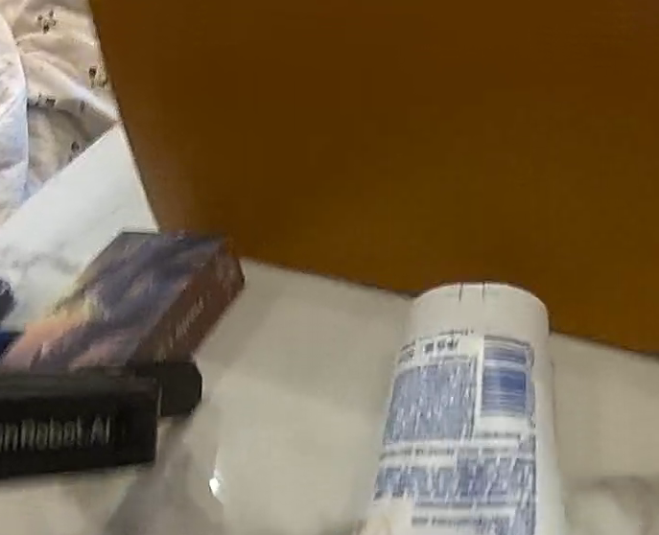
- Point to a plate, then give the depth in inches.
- No plate in this image.
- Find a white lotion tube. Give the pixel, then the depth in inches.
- column 461, row 498, 6.2 inches
